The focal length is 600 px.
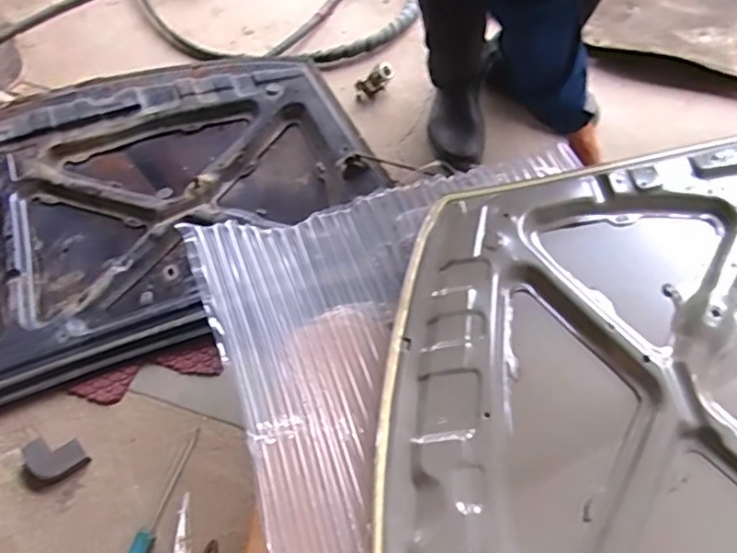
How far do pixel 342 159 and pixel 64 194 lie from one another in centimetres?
56.8

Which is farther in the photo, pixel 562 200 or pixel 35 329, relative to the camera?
pixel 35 329

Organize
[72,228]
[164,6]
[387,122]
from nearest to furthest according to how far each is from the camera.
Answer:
[72,228], [387,122], [164,6]

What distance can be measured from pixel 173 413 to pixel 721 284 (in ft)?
2.66

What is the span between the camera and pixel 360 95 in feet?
4.29

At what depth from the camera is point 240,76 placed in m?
1.22

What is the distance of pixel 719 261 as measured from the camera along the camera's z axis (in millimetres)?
846

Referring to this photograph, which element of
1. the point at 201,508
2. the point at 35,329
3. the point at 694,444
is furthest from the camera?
the point at 35,329

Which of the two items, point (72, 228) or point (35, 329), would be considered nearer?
point (35, 329)

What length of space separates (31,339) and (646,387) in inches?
36.95

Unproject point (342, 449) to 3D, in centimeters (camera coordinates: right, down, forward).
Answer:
(-3.1, 20.6, 71.6)

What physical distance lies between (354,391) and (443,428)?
0.12 metres

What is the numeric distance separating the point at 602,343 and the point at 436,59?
0.59 m

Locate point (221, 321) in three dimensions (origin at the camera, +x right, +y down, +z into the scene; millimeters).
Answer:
(-184, 57, 753)

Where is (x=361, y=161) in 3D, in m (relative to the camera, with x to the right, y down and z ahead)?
(-0.012, -0.203, 1.060)

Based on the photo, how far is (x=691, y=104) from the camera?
1220 millimetres

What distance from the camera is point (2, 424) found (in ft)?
3.03

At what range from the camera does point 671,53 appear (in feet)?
4.13

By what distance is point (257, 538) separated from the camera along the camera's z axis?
721mm

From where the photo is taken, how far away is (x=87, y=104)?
4.139ft

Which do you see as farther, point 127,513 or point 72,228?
point 72,228

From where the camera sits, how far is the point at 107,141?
123.5 cm

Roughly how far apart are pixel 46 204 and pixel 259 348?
70.5 cm
